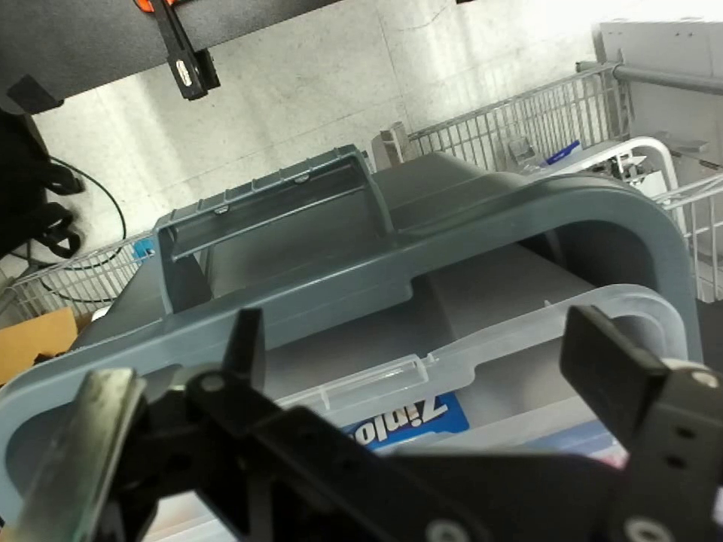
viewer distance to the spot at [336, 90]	118 cm
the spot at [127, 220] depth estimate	126 cm
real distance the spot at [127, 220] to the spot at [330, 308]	112 cm
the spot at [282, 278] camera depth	29 cm
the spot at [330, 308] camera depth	28 cm
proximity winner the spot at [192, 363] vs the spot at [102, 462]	the spot at [102, 462]
